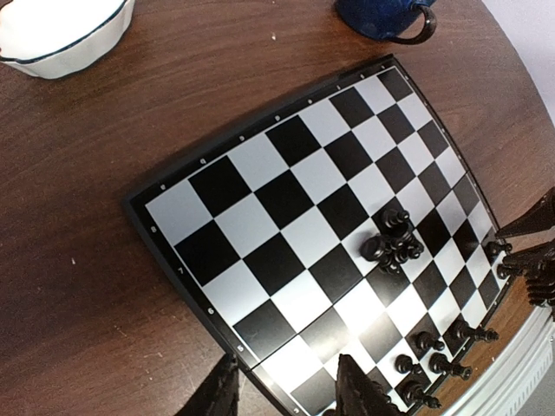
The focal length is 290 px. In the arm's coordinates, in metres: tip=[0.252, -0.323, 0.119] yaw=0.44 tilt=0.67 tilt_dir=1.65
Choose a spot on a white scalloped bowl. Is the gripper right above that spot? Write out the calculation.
White scalloped bowl: pixel (88, 49)
Spot straight below the gripper: (249, 324)
Gap right in the image ≈ -0.140 m
Gap up in the image ≈ 0.191 m
Image right, in the arm's axes = (cos(yaw), sin(yaw)) = (cos(0.44), sin(0.44)) = (0.905, 0.426)
Image up, in the arm's axes = (-sin(yaw), cos(yaw)) = (-0.426, 0.905)
Move = gap right × image right + gap up × image up = -0.140 × (0.905, 0.426) + 0.191 × (-0.426, 0.905) = (-0.208, 0.113) m
Target = tip + move = (0.252, -0.323) + (-0.208, 0.113) = (0.044, -0.210) m
Length of the move = √((-0.208)² + 0.113²) = 0.237 m
Lined up (within 0.02 m)? 0.237 ≥ 0.02, so no
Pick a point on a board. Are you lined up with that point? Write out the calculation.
Board: pixel (258, 221)
Spot straight below the gripper: (249, 324)
Gap right in the image ≈ 0.005 m
Gap up in the image ≈ 0.067 m
Image right, in the arm's axes = (cos(yaw), sin(yaw)) = (cos(0.44), sin(0.44)) = (0.905, 0.426)
Image up, in the arm's axes = (-sin(yaw), cos(yaw)) = (-0.426, 0.905)
Move = gap right × image right + gap up × image up = 0.005 × (0.905, 0.426) + 0.067 × (-0.426, 0.905) = (-0.024, 0.063) m
Target = tip + move = (0.252, -0.323) + (-0.024, 0.063) = (0.228, -0.260) m
Length of the move = √((-0.024)² + 0.063²) = 0.067 m
Lined up (within 0.02 m)? 0.067 ≥ 0.02, so no
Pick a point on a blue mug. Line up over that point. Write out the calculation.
Blue mug: pixel (378, 19)
Spot straight below the gripper: (249, 324)
Gap right in the image ≈ 0.109 m
Gap up in the image ≈ 0.270 m
Image right, in the arm's axes = (cos(yaw), sin(yaw)) = (cos(0.44), sin(0.44)) = (0.905, 0.426)
Image up, in the arm's axes = (-sin(yaw), cos(yaw)) = (-0.426, 0.905)
Move = gap right × image right + gap up × image up = 0.109 × (0.905, 0.426) + 0.270 × (-0.426, 0.905) = (-0.016, 0.291) m
Target = tip + move = (0.252, -0.323) + (-0.016, 0.291) = (0.236, -0.032) m
Length of the move = √((-0.016)² + 0.291²) = 0.291 m
Lined up before moving (within 0.02 m)? 0.291 ≥ 0.02, so no
